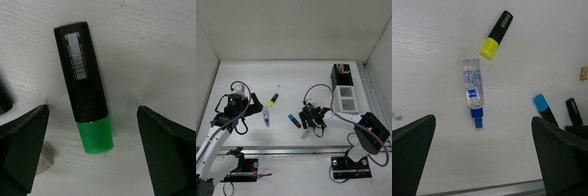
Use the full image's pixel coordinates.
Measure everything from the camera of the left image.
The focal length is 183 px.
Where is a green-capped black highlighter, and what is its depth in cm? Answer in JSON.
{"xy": [84, 96], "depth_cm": 13.1}
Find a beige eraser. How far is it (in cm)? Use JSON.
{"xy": [44, 159], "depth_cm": 15.4}
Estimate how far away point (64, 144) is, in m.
0.159
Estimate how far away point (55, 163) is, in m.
0.168
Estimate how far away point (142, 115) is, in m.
0.133
